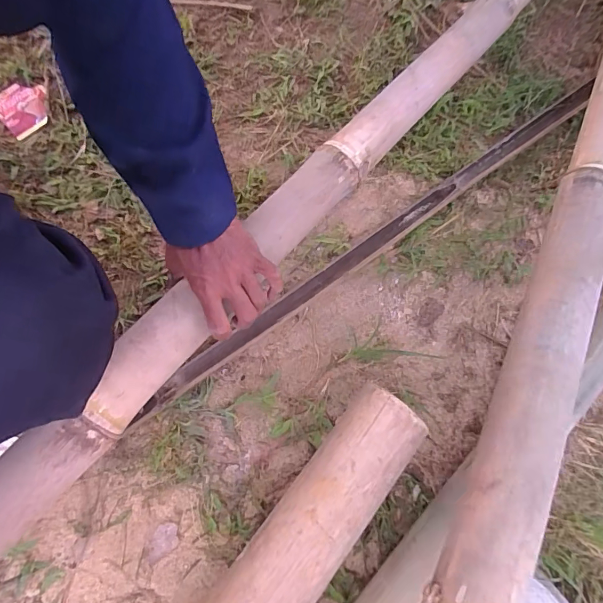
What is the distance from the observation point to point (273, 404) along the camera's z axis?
565mm

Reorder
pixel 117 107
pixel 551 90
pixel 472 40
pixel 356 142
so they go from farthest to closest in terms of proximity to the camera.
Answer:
pixel 551 90
pixel 472 40
pixel 356 142
pixel 117 107

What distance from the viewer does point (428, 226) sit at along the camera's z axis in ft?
2.086

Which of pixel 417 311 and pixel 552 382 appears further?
pixel 417 311

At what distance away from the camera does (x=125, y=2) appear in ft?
0.863

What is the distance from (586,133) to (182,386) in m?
0.616

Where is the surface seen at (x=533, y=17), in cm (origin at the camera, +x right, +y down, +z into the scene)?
(41.2, -50.6, 75.1)

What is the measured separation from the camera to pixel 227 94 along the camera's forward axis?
2.256ft

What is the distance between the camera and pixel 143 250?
59.0cm

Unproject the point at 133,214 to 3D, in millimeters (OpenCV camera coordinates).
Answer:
(-248, -129, 608)

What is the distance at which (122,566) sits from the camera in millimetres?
489

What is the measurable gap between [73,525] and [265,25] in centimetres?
81.5

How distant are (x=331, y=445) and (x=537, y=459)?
0.189 meters

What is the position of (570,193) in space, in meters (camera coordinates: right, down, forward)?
(0.322, -0.131, 0.517)

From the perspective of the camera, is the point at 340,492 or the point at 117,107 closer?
the point at 117,107

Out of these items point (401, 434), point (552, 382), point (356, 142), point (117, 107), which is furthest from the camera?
point (356, 142)

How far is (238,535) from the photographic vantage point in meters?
0.510

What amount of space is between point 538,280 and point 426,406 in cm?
22.0

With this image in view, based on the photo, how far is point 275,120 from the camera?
0.681 metres

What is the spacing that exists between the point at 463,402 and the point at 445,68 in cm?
46.0

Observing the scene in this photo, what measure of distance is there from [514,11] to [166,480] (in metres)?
0.837

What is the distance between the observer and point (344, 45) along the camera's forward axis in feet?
2.390

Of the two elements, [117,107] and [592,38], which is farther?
[592,38]
